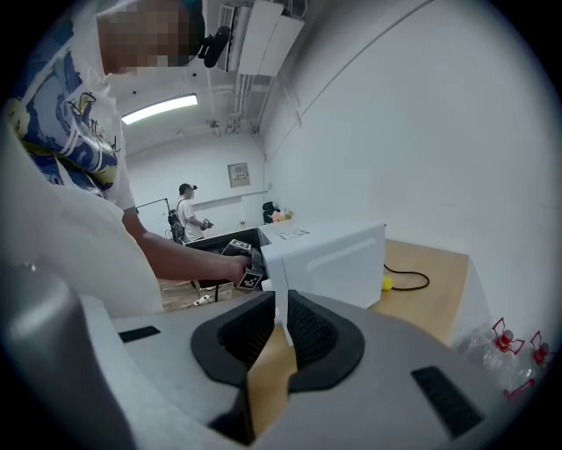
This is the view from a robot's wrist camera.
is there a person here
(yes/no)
yes

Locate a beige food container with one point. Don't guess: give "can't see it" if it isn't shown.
can't see it

